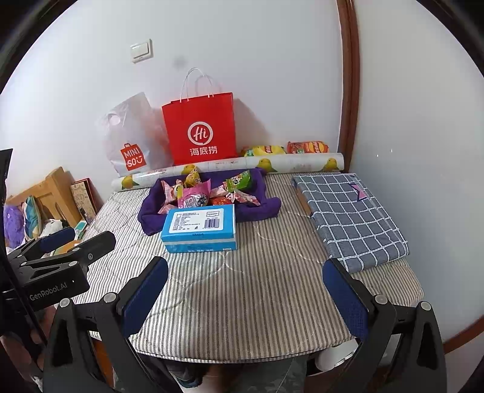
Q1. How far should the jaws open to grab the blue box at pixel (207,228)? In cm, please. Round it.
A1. 10 centimeters

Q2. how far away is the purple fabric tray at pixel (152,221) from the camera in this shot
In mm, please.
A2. 428 millimeters

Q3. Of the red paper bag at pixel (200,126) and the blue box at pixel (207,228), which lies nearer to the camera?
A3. The blue box

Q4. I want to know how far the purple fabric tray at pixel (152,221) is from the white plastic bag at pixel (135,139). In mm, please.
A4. 303 millimeters

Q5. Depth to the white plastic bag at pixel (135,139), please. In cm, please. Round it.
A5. 51 centimeters

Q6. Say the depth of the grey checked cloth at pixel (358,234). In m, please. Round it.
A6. 0.36 meters

